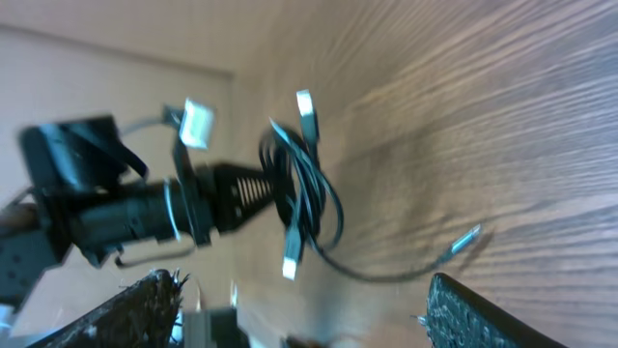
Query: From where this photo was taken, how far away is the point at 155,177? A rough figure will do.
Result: The point at 155,177 sits about 0.96m away.
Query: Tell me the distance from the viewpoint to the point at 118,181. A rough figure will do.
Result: 0.29m from the camera.
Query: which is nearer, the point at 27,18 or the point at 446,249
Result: The point at 446,249 is the nearer one.
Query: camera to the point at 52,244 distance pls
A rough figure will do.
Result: The camera is 0.25m from the point at 52,244.
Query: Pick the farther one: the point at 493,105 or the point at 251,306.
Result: The point at 251,306, it's more distant.
